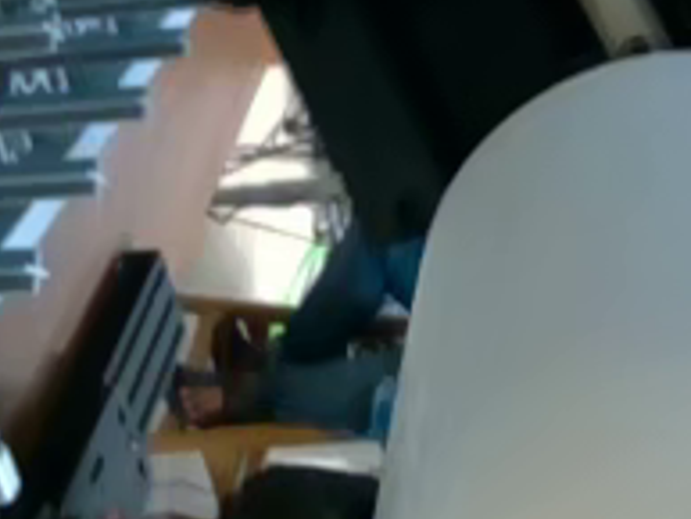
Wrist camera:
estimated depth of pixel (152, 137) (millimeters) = 690
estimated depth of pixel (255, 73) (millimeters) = 902
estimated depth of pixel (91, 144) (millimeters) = 418
